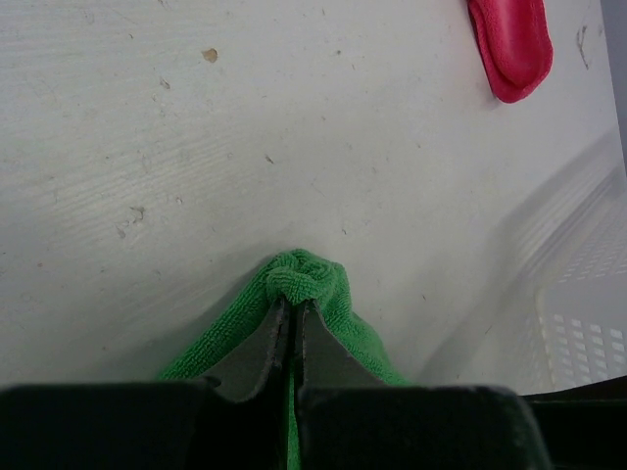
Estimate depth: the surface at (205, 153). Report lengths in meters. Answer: 0.15 m
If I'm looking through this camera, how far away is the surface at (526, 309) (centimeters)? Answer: 32 cm
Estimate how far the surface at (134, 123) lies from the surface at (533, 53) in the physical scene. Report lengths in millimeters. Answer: 271 mm
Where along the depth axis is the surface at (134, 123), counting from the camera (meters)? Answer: 0.13 m
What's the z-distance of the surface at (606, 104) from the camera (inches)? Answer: 18 in
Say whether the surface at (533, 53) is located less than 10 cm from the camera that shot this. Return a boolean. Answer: False
